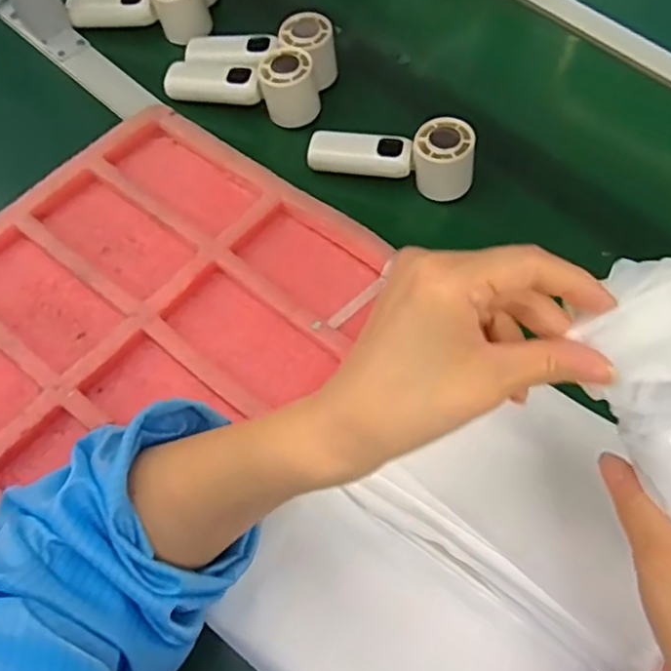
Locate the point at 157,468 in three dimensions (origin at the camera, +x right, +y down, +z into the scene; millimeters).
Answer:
(-99, 74, 345)

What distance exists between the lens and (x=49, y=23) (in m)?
0.667

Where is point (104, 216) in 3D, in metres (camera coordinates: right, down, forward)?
(-0.208, -0.108, 0.557)

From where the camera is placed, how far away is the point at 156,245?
0.540 m

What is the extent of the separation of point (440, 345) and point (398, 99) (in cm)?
85.5

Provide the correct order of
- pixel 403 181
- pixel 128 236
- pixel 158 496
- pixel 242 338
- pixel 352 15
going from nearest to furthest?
pixel 158 496
pixel 242 338
pixel 128 236
pixel 403 181
pixel 352 15

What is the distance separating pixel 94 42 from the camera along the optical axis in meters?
0.680

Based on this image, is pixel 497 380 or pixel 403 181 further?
pixel 403 181

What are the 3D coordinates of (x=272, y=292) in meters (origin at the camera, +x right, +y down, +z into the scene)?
(-0.052, -0.036, 0.514)

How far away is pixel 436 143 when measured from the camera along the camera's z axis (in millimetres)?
561

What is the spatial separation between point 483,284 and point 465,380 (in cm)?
4.0

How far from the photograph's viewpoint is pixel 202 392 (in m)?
0.478

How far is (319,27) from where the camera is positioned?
615 mm

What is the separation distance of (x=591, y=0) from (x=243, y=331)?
232.0 centimetres

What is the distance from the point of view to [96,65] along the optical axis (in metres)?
0.669

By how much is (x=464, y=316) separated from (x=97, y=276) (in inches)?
14.53

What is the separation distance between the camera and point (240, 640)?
15.65 inches

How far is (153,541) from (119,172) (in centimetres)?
37.1

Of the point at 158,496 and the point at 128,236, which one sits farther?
the point at 128,236

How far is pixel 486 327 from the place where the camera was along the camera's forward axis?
0.282 meters

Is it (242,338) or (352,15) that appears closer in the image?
(242,338)

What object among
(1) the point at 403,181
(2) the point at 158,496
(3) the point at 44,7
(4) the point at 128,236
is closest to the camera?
(2) the point at 158,496

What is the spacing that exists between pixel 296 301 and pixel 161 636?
26.7 centimetres
